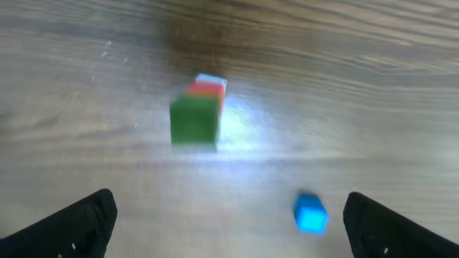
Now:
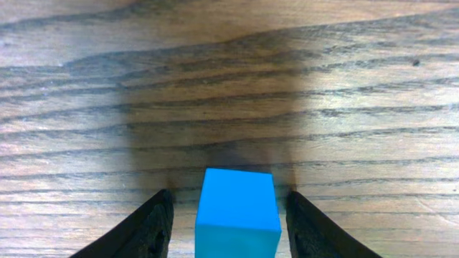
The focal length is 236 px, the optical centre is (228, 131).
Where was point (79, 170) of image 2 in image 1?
[253, 192]
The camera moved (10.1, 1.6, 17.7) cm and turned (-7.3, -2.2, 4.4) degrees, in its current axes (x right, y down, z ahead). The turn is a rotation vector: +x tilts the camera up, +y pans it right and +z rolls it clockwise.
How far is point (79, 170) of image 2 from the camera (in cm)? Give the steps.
Same point in image 1: (253, 192)
Lens distortion: small
Without the rotation = (253, 192) rotated by (7.3, 2.2, -4.4) degrees = (265, 159)
Shift in x = 265 − 79 = 186 px
Pixels from centre = 265 − 228 = 37 px
Depth = (focal length × move right − pixels from centre × move ahead) / shift = (236 × 10.1 − 37 × 17.7) / 186 = (2383.6 − 654.9) / 186 = 1728.7 / 186 = 9.3 cm
